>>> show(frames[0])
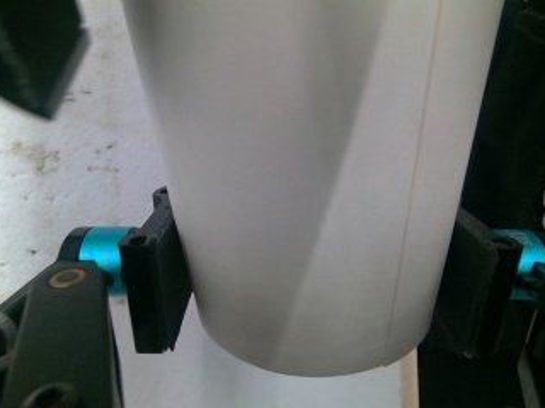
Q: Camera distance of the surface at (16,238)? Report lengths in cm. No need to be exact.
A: 17
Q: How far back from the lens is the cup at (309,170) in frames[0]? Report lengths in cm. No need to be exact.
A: 5
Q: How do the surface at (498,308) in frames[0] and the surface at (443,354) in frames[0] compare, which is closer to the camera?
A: surface at (498,308) in frames[0]
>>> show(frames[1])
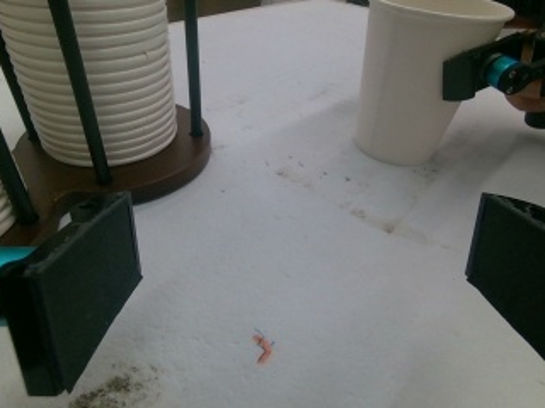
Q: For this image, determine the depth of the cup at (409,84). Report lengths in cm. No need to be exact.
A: 20
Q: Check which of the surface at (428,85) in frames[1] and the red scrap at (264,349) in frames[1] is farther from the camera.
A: surface at (428,85) in frames[1]
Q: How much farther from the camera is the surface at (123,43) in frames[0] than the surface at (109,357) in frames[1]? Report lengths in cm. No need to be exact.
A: 5
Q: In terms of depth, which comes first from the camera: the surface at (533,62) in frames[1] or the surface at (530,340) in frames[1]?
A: surface at (530,340) in frames[1]
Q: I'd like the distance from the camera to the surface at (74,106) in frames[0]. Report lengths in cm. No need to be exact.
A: 17
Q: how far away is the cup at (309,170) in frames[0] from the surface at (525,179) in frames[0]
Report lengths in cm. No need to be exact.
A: 35
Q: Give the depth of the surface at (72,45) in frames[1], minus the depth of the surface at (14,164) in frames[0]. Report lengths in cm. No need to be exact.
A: -3
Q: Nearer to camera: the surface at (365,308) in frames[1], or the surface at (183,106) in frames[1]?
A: surface at (365,308) in frames[1]
